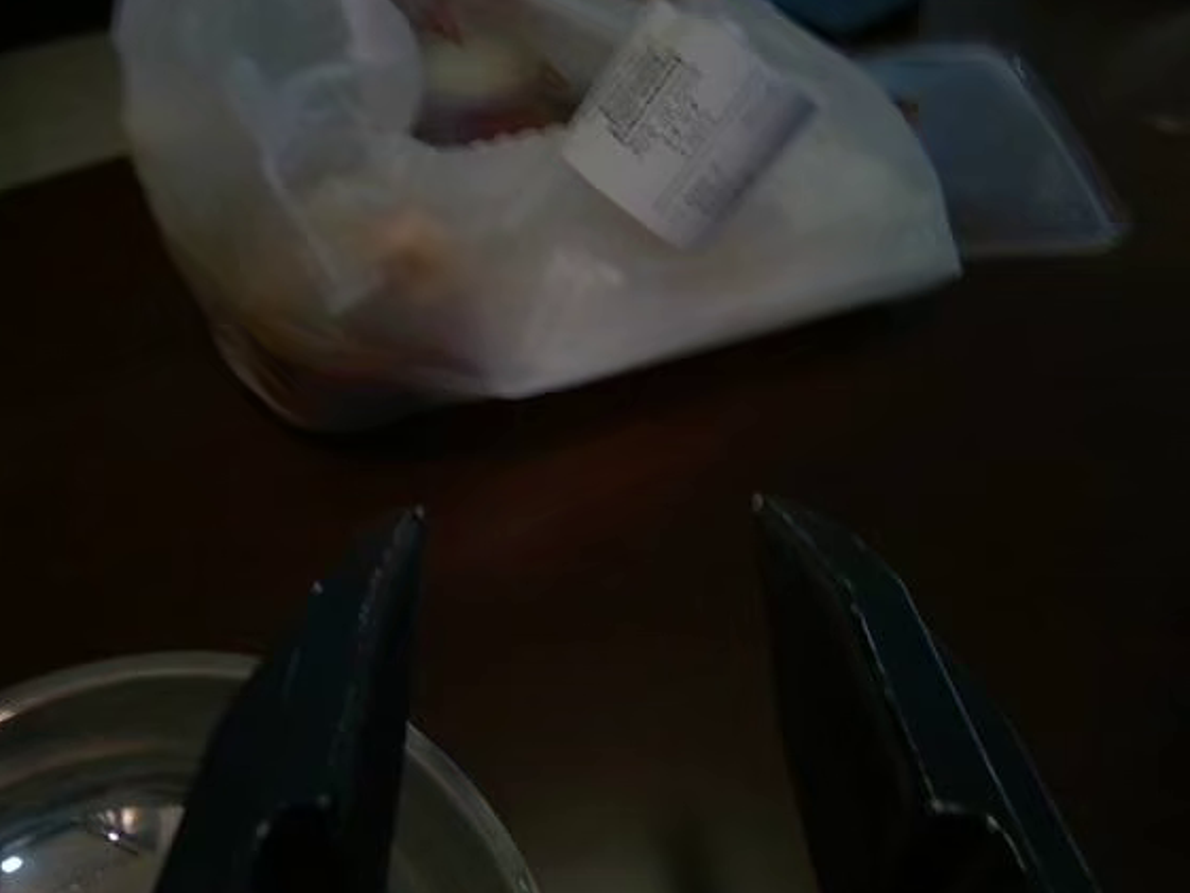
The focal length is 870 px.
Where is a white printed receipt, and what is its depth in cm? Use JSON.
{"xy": [690, 100], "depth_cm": 23.7}
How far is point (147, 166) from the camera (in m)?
0.272
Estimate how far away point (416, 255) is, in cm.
24.7
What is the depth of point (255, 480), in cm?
29.1
